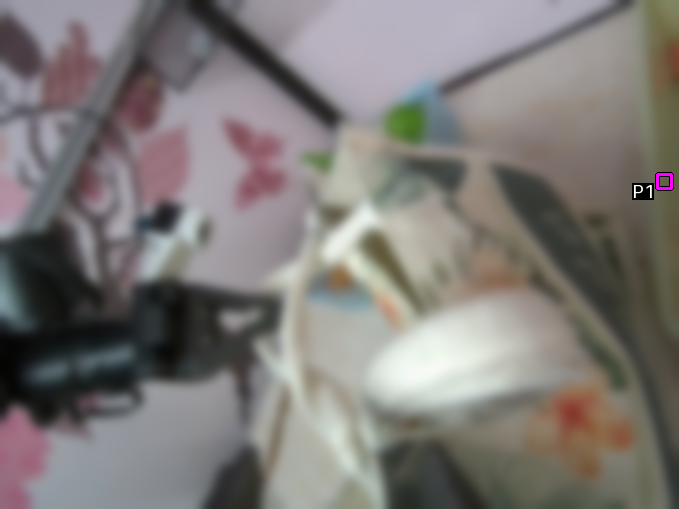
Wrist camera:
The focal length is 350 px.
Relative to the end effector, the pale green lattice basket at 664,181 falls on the right.
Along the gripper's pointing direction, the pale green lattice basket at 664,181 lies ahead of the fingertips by 0.172 m.
